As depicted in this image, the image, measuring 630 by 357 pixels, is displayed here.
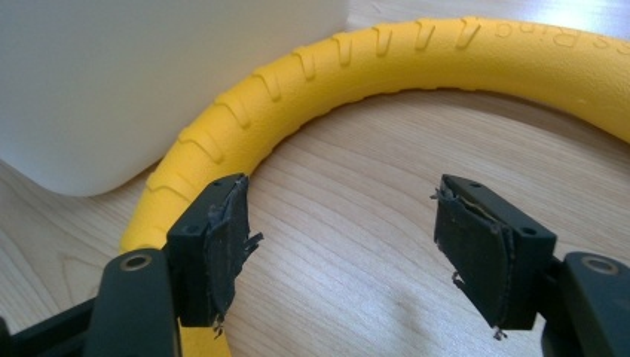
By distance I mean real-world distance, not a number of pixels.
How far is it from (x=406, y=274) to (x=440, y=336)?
0.090 feet

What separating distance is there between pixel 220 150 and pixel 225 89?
0.052m

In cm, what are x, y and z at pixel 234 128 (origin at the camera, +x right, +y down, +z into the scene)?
(-4.1, -2.5, 16.5)

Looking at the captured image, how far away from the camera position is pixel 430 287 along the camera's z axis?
140mm

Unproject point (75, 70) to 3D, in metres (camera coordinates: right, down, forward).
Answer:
(-0.100, -0.045, 0.133)

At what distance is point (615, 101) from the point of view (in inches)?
6.32

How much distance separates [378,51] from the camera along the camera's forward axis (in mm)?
188

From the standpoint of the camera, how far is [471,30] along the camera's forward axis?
0.182 m

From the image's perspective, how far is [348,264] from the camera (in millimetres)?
150

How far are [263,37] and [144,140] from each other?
91 mm

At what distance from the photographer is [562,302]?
63mm

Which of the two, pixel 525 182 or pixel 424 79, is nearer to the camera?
pixel 525 182

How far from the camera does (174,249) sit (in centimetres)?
6.8

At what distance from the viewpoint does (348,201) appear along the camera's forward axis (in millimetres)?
170

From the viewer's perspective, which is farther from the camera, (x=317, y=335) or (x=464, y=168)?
(x=464, y=168)

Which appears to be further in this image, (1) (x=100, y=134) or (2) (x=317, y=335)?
(1) (x=100, y=134)

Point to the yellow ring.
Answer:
(312,70)

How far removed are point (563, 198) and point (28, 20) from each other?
0.785 feet
